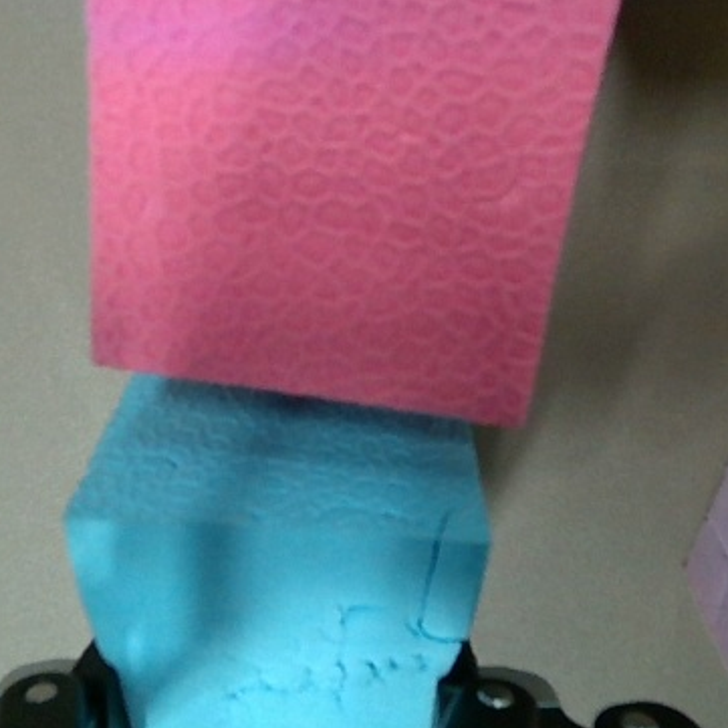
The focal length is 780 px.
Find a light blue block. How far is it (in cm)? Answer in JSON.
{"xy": [277, 616], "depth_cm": 11.6}
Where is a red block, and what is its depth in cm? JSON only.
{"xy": [343, 146], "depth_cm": 8.9}
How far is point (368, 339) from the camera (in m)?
0.098
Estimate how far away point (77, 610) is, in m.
0.200
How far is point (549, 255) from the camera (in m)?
0.092
